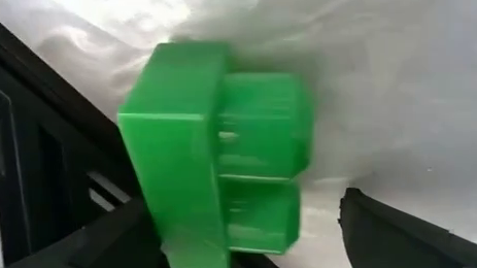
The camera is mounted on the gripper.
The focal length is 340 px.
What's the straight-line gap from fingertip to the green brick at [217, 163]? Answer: 4 centimetres.
